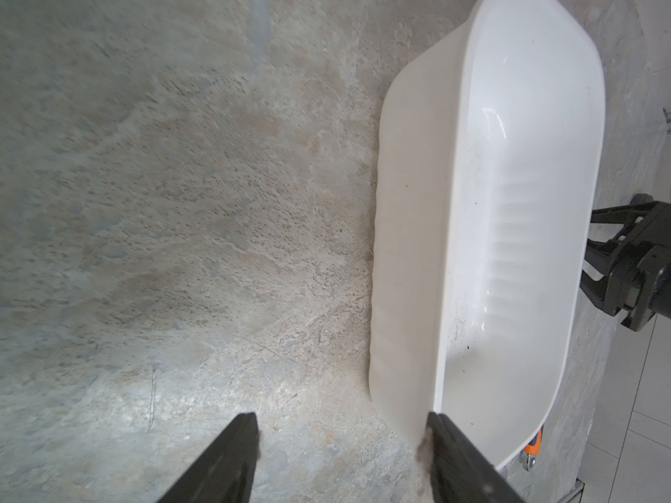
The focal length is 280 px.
Looking at this photo, what's the depth of the spot at pixel column 81, row 268? No need to be exact. Spell it out.
ten centimetres
Checking: how far is the spot at pixel column 112, row 102 from my camera right now? No need to be exact. Spell it out.
ten centimetres
Seen from the camera, which is farther off, the spot at pixel column 264, row 430 or the spot at pixel column 570, row 274?
the spot at pixel column 570, row 274
Compared with the spot at pixel column 67, row 191, is the spot at pixel column 195, row 351 farther from the camera? True or false?
true
What's the depth to the spot at pixel column 57, row 460? No need to be exact. Spell it out.
eleven centimetres
